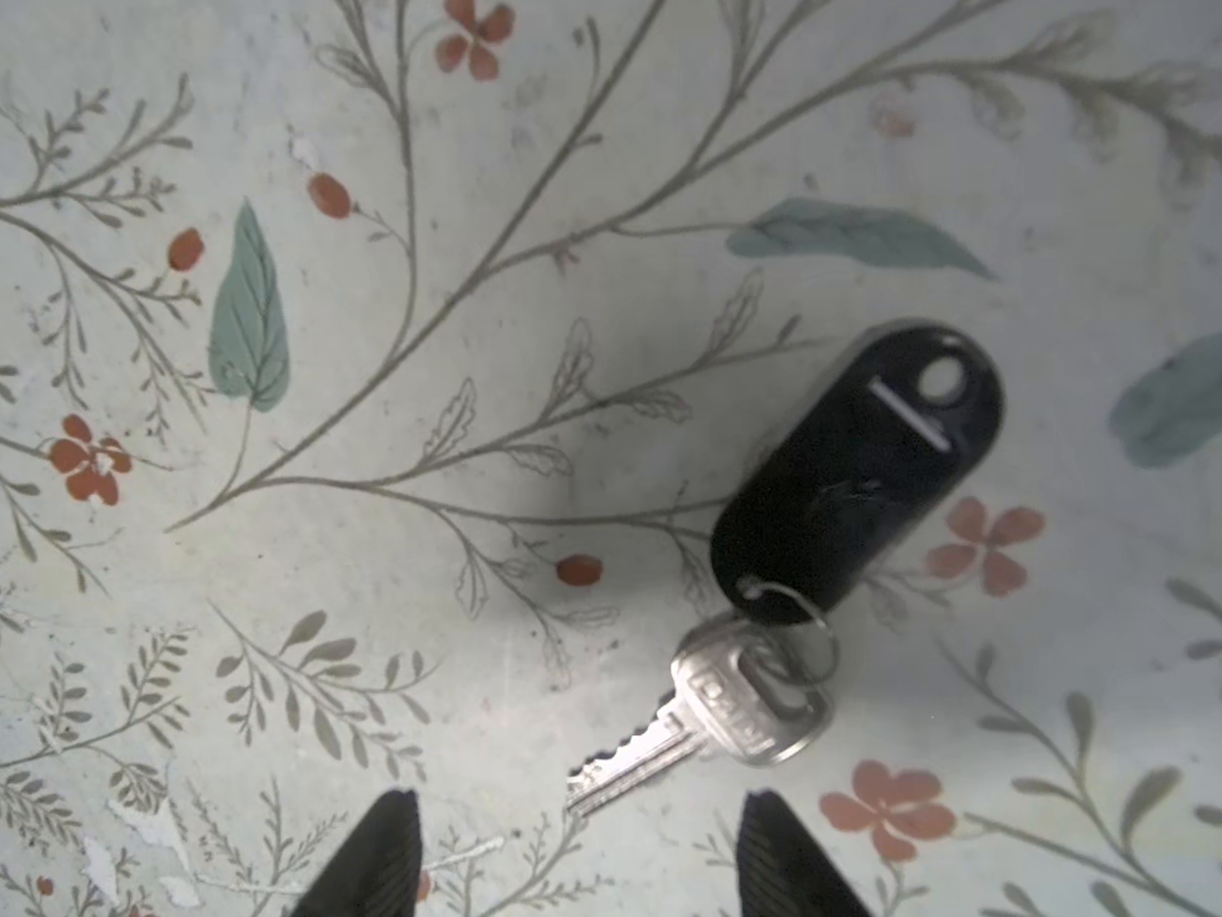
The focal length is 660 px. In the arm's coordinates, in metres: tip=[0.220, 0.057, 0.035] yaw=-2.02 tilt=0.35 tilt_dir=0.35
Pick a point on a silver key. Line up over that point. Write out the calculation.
Silver key: pixel (729, 707)
Where the gripper would land: (610, 717)
Offset right in the picture ≈ 0.021 m
Offset up in the picture ≈ 0.007 m
Picture right, in the arm's axes = (cos(yaw), sin(yaw)) = (cos(-2.02), sin(-2.02)) = (-0.434, -0.901)
Picture up, in the arm's axes = (-sin(yaw), cos(yaw)) = (0.901, -0.434)
Move = offset right × picture right + offset up × picture up = 0.021 × (-0.434, -0.901) + 0.007 × (0.901, -0.434) = (-0.003, -0.022) m
New position = tip + move = (0.220, 0.057) + (-0.003, -0.022) = (0.217, 0.035) m
Distance to move = √((-0.003)² + (-0.022)²) = 0.022 m
Lined up before the move (within 0.02 m)? 0.022 ≥ 0.02, so no
